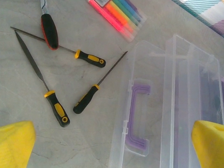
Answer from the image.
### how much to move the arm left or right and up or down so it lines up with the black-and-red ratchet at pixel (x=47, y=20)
Left 11 cm; up 2 cm

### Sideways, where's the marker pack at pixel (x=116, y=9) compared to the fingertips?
Right 1 cm

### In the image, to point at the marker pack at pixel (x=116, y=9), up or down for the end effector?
Up

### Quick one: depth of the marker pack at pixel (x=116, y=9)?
37 cm

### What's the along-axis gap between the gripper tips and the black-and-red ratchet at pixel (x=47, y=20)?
22 cm

